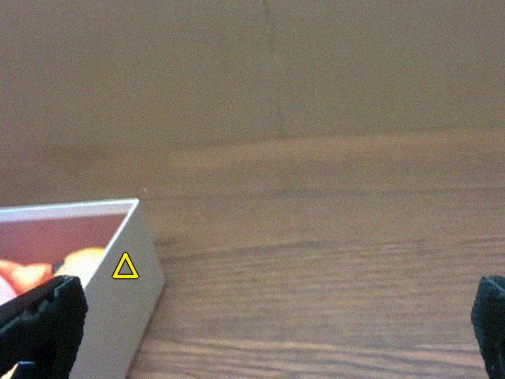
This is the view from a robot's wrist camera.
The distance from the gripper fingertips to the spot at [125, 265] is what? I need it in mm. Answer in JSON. {"answer_mm": 245}
